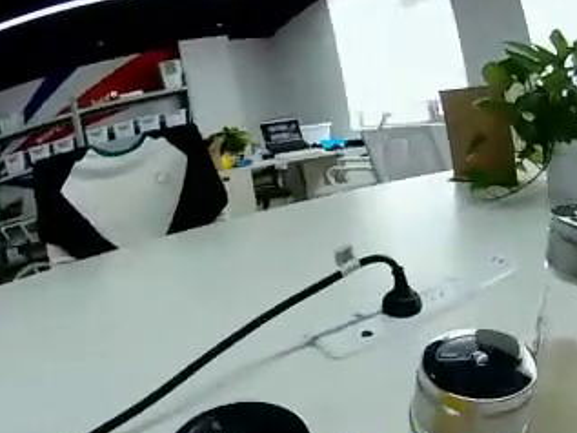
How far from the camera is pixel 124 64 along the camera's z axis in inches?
169.48

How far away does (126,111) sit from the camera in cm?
430.0

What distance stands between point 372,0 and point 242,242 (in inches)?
139.11

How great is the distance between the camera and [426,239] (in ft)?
1.742

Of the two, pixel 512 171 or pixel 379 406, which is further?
pixel 512 171

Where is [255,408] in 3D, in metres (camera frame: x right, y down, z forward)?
(-0.009, 0.056, 0.102)

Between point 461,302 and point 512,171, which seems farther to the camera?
point 512,171

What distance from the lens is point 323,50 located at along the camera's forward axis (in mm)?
4185

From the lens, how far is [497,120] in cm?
79.1

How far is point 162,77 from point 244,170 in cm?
256.5

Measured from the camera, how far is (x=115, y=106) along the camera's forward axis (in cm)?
423.0

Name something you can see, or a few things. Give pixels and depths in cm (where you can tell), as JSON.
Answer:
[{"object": "potted plant", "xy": [559, 104]}, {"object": "white table", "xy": [104, 341], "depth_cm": 34.5}, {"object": "black cable", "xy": [190, 372]}, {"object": "power strip", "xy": [443, 293], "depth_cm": 35.3}]

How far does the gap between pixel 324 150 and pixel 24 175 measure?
11.557 ft

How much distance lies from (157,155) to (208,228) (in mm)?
265

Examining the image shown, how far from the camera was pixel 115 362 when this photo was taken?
300mm

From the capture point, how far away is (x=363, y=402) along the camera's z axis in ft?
0.720

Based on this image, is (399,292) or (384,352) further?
(399,292)

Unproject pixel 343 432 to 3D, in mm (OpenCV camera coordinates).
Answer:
(35, 123, 196)
